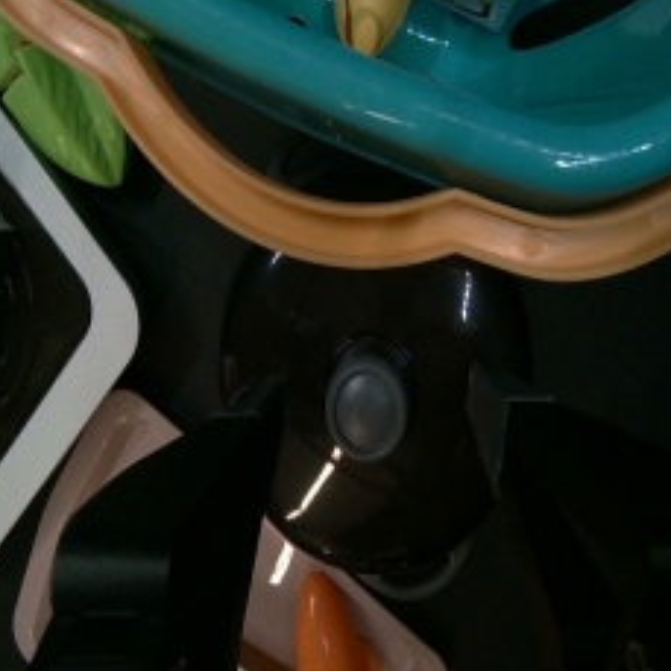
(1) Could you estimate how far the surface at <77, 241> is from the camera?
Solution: That's 0.193 m.
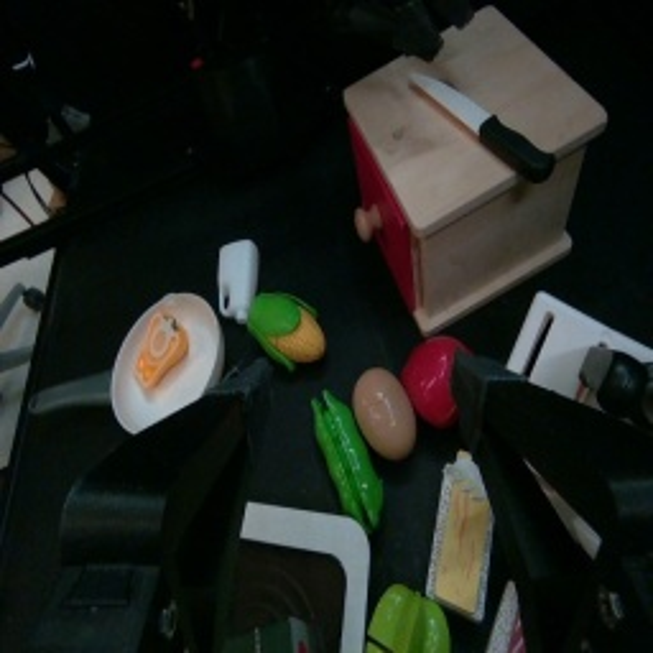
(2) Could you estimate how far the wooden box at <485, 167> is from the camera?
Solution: That's 0.282 m.
